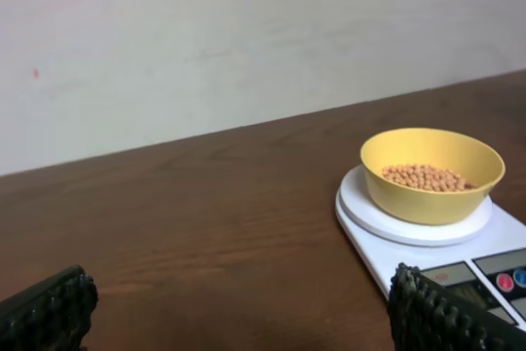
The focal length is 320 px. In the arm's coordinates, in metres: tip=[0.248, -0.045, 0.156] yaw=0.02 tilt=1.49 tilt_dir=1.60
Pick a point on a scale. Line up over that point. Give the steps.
Scale: pixel (481, 254)
Where the gripper would land: below the picture
Gap right in the picture ≈ 0.186 m
Gap up in the picture ≈ 0.131 m
Picture right, in the arm's axes = (cos(yaw), sin(yaw)) = (cos(0.02), sin(0.02)) = (1.000, 0.020)
Picture up, in the arm's axes = (-sin(yaw), cos(yaw)) = (-0.020, 1.000)
Move = gap right × picture right + gap up × picture up = 0.186 × (1.000, 0.020) + 0.131 × (-0.020, 1.000) = (0.183, 0.135) m
Goal = tip + move = (0.248, -0.045) + (0.183, 0.135) = (0.431, 0.090) m
Distance to move = √(0.183² + 0.135²) = 0.227 m
Lined up before the move (within 0.02 m)? 0.227 ≥ 0.02, so no
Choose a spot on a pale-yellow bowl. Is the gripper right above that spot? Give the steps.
Pale-yellow bowl: pixel (442, 149)
Where the gripper would land: below the picture
Gap right in the picture ≈ 0.193 m
Gap up in the picture ≈ 0.226 m
Picture right, in the arm's axes = (cos(yaw), sin(yaw)) = (cos(0.02), sin(0.02)) = (1.000, 0.020)
Picture up, in the arm's axes = (-sin(yaw), cos(yaw)) = (-0.020, 1.000)
Move = gap right × picture right + gap up × picture up = 0.193 × (1.000, 0.020) + 0.226 × (-0.020, 1.000) = (0.188, 0.230) m
Goal = tip + move = (0.248, -0.045) + (0.188, 0.230) = (0.436, 0.185) m
Distance to move = √(0.188² + 0.230²) = 0.297 m
Lined up (within 0.02 m)? 0.297 ≥ 0.02, so no
